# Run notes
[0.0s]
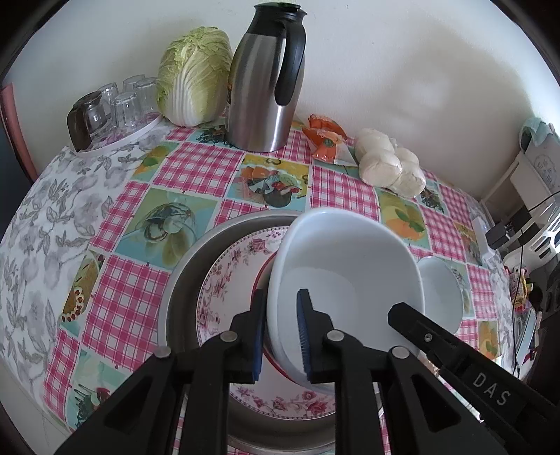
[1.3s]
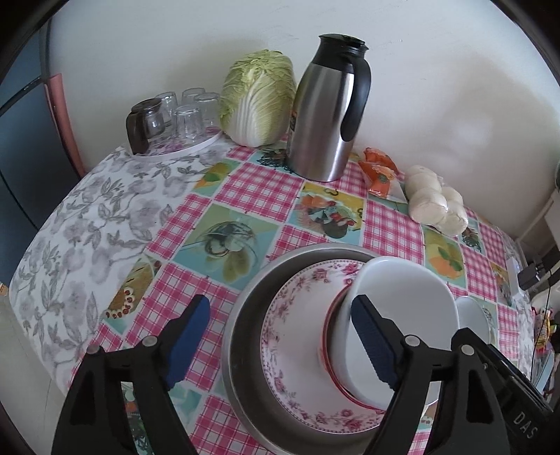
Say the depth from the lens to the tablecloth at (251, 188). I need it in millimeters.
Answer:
352 mm
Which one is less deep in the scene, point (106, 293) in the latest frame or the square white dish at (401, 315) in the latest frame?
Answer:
the square white dish at (401, 315) in the latest frame
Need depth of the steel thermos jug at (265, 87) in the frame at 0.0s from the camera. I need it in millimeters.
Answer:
266 mm
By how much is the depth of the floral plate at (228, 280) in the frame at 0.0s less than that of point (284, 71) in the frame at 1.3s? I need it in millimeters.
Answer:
100 mm
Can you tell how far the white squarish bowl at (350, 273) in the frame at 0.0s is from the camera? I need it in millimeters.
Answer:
159 mm
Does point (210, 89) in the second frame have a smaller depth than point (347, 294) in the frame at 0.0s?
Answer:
no
